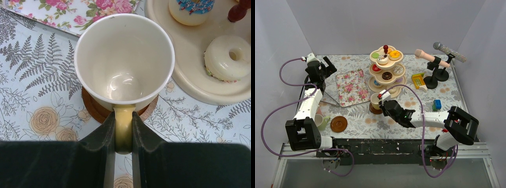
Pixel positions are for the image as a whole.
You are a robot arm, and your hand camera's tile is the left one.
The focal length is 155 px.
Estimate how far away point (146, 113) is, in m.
0.215
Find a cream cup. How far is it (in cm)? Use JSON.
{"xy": [124, 59], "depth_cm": 17.4}
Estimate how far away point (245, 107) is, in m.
0.234
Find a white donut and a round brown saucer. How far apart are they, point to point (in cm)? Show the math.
White donut: pixel (227, 59), depth ≈ 21.2 cm
Round brown saucer: pixel (94, 110), depth ≈ 21.3 cm
Offset in the image plane ≈ 19.8 cm
Depth offset = 21.3 - 21.2 = 0.1 cm
Distance = √(offset in the image plane² + depth offset²) = √(19.8² + 0.1²) = 19.8 cm
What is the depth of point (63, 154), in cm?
3.3
